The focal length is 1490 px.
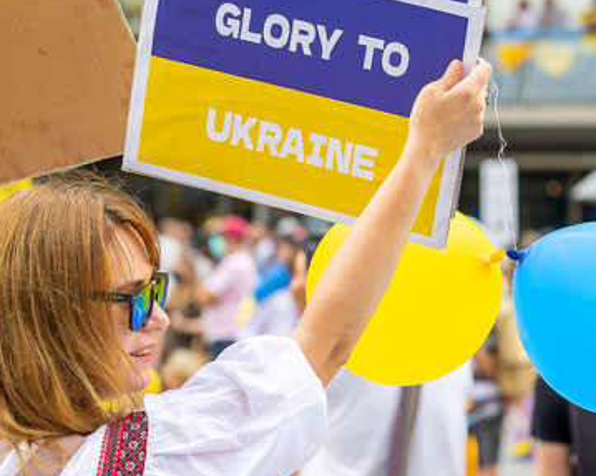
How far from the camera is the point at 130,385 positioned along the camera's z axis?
1.94 metres

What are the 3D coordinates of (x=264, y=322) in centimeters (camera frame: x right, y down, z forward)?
(-20, 51, 904)

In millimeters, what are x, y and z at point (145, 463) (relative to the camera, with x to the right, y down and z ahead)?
(-186, 276, 1802)

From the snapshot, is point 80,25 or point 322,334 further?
point 80,25

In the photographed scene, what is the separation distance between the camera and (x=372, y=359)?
2613 mm

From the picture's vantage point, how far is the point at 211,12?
89.9 inches

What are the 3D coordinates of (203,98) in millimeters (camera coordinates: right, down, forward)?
(-147, -216, 2301)

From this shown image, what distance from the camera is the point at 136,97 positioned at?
2325 millimetres

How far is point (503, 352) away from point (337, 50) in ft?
23.8

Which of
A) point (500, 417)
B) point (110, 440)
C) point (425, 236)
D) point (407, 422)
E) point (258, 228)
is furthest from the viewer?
point (258, 228)

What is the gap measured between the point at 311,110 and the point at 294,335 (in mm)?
472

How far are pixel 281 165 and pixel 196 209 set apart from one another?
95.1 feet

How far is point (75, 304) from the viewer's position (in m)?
1.90

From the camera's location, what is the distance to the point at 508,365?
9.42 meters

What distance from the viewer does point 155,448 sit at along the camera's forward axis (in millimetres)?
1807

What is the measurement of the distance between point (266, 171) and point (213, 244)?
17.0m

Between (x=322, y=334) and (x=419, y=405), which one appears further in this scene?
(x=419, y=405)

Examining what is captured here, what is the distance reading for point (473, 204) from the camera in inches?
1354

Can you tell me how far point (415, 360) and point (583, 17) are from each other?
23.9 m

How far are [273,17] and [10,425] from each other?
2.54 feet

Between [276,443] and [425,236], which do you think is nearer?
[276,443]

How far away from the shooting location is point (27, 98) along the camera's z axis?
246 cm

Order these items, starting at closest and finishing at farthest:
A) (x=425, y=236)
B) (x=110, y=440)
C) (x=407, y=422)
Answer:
(x=110, y=440) → (x=425, y=236) → (x=407, y=422)
